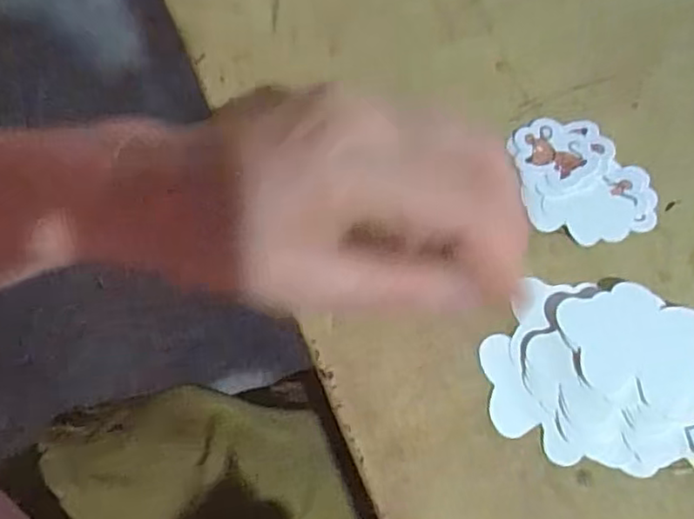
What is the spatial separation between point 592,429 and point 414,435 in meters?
0.073

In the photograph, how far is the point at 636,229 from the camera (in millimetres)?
299

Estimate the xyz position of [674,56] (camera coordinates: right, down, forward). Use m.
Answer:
(0.175, -0.109, 0.345)

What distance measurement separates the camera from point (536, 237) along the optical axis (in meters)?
0.300

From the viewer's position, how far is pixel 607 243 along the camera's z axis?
29.5 cm

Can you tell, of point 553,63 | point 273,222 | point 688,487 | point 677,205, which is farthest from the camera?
point 553,63

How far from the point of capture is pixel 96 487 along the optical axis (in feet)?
1.209

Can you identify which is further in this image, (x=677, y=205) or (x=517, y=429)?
(x=677, y=205)

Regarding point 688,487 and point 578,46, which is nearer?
point 688,487

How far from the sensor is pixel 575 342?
0.271 m

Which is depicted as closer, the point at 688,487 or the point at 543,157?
the point at 688,487

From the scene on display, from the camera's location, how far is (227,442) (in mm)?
378

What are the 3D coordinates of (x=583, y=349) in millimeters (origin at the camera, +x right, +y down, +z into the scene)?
(100, 38, 269)

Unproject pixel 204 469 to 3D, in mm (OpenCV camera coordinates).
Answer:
(-81, 120, 373)

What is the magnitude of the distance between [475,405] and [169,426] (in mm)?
208

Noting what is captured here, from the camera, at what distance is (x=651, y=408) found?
0.843ft

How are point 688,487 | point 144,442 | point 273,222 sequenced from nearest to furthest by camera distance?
point 273,222 → point 688,487 → point 144,442

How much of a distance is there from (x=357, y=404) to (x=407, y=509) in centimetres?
4.7

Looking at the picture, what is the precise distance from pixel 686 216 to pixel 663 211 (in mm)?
11

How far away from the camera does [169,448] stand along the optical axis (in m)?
0.385

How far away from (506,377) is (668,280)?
9.0cm

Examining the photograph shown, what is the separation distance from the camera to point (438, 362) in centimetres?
27.8

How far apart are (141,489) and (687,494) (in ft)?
0.916
